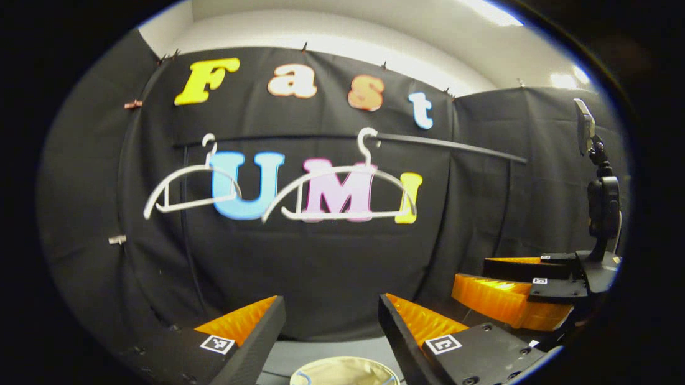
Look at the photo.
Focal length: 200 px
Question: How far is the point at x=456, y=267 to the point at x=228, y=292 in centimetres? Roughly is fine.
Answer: 130 cm

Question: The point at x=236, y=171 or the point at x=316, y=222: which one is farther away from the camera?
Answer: The point at x=316, y=222

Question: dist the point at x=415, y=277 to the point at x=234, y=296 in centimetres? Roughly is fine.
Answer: 105 cm

